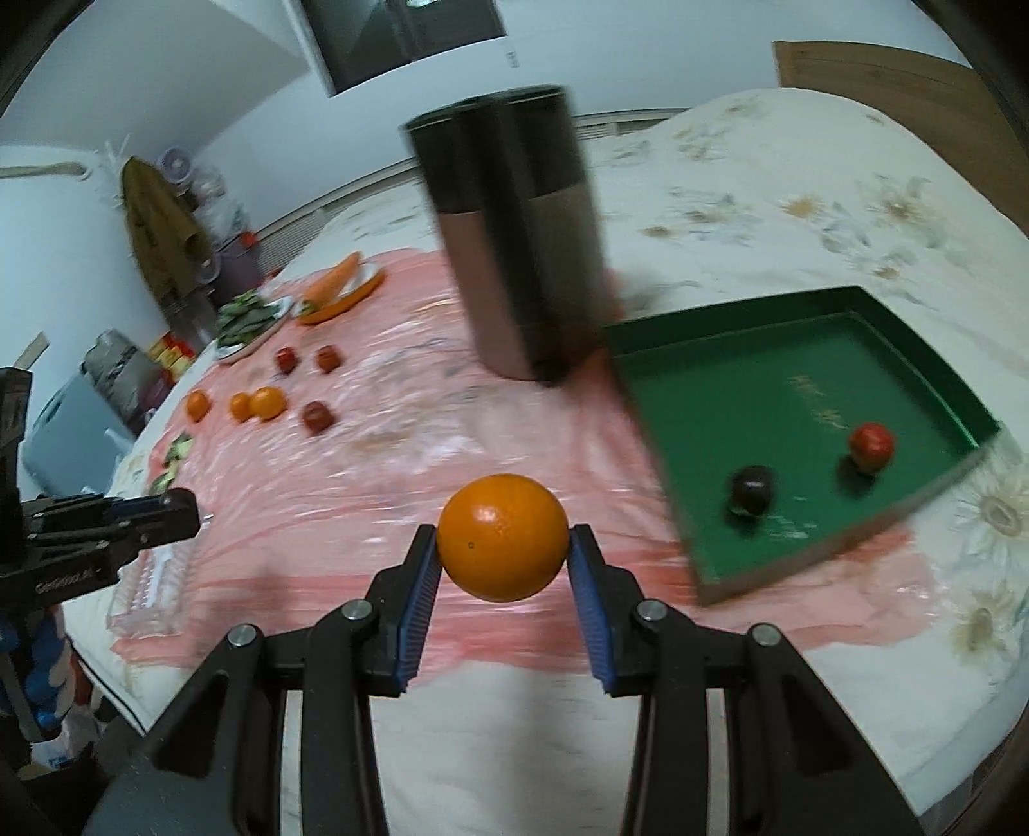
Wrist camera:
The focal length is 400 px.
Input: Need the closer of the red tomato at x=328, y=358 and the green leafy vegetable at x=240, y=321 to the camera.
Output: red tomato
